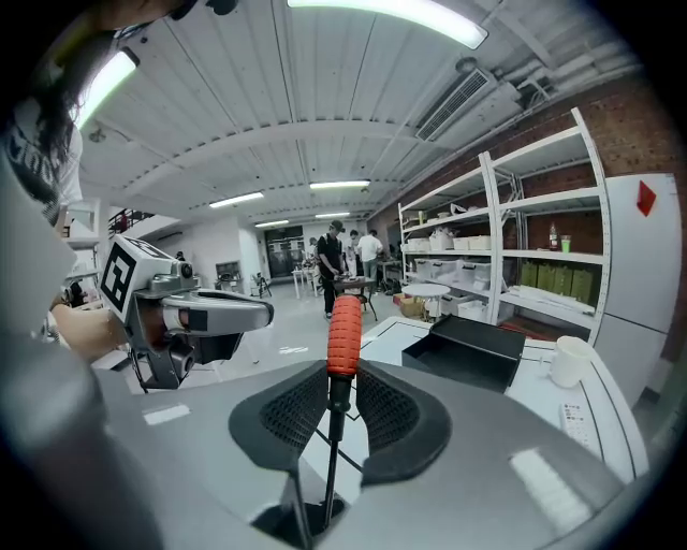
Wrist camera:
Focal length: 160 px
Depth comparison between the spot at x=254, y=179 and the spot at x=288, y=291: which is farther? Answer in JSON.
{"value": "spot at x=288, y=291"}

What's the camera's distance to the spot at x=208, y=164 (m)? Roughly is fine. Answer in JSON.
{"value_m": 1.9}

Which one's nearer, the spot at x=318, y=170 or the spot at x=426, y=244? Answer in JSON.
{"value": "spot at x=426, y=244"}

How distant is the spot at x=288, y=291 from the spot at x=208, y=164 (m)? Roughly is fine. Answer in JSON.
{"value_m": 4.0}

